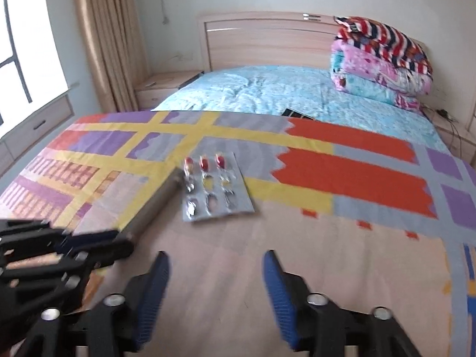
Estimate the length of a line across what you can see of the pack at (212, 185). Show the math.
True size ≈ 5.7 cm
Edges: (184, 190), (244, 181)
Apparent size = √((244 - 184)² + (190 - 181)²) = 61 px
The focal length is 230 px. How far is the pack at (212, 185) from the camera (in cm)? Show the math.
Depth = focal length × true size / apparent size = 230 × 5.7 / 61 = 21.5 cm
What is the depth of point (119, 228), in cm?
19.4
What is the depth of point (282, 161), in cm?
22.7
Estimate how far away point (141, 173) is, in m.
0.245
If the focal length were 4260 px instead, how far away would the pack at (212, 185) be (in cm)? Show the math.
Depth = focal length × true size / apparent size = 4260 × 5.7 / 61 = 398.1 cm
